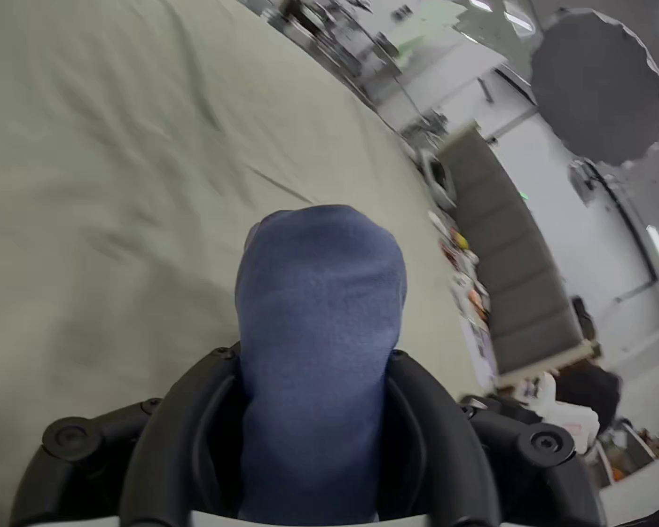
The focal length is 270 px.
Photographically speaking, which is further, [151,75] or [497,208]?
[497,208]

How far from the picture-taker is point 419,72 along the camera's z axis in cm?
283.5

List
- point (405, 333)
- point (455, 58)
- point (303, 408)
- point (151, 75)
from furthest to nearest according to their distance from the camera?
point (455, 58) > point (405, 333) > point (151, 75) > point (303, 408)

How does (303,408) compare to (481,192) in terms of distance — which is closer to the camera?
(303,408)

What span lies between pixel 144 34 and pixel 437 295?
30.38 inches

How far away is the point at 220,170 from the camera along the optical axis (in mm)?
263

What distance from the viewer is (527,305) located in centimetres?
84.7

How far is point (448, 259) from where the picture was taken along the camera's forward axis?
0.82 meters

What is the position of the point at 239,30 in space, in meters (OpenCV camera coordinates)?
(-0.221, -0.577, 0.464)

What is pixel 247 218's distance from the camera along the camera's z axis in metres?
0.27

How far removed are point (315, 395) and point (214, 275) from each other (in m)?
0.17

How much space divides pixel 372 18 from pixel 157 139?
6.12m

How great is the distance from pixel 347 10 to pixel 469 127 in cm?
328.5

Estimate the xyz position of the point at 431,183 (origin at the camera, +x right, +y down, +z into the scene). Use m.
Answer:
(0.440, -0.331, 1.049)

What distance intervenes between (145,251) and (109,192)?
0.196 ft

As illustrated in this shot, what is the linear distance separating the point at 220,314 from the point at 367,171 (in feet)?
1.67

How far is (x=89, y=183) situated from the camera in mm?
147

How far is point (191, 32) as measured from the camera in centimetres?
31.5

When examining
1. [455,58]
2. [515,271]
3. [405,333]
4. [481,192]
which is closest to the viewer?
[405,333]

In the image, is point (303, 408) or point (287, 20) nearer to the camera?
point (303, 408)

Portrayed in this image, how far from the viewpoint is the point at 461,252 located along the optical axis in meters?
1.01

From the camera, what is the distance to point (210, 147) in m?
0.27

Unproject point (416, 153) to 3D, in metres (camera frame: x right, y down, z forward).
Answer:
(0.439, -0.532, 1.195)
